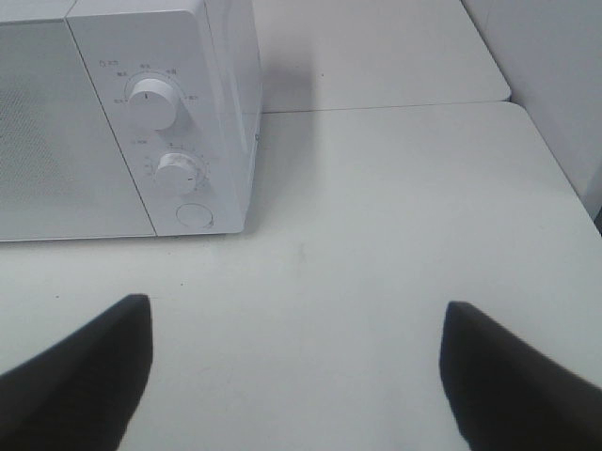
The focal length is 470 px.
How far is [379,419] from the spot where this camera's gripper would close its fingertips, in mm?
272

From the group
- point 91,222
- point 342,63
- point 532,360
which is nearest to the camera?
point 532,360

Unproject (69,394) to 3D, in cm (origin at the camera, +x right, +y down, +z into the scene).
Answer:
(-3.6, 2.9, 7.3)

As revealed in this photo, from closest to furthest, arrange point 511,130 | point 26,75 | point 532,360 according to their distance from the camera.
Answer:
point 532,360, point 26,75, point 511,130

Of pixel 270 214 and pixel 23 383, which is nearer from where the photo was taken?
pixel 23 383

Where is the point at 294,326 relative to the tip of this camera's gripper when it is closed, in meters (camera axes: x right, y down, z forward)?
(-0.006, 0.072, 0.290)

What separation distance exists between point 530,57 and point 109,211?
1.746 feet

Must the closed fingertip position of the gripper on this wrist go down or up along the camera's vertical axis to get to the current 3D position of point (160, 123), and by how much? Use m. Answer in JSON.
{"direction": "up", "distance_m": 0.094}

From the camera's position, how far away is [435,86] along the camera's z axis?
0.640 m

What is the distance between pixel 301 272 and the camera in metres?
0.448

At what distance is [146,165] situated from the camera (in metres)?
0.397

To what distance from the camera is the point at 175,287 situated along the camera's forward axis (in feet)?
1.461

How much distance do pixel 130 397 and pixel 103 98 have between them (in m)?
0.295

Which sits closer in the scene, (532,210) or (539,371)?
(539,371)

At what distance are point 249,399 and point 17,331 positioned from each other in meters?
0.223

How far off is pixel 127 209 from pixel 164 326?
0.113 metres

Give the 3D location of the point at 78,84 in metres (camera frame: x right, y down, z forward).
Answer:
(-0.160, -0.089, 0.341)

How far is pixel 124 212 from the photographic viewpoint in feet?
1.454

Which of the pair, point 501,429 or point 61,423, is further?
point 501,429

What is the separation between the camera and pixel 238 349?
39.9cm

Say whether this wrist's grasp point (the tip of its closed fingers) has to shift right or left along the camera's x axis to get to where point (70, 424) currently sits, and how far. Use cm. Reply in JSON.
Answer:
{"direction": "left", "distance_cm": 3.6}

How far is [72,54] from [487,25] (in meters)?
0.618

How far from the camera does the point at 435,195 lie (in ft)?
1.656

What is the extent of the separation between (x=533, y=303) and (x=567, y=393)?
371 millimetres

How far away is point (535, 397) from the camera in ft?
0.277

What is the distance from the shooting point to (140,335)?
106 mm

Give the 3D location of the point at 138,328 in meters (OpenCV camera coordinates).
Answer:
(-0.036, 0.026, 0.104)
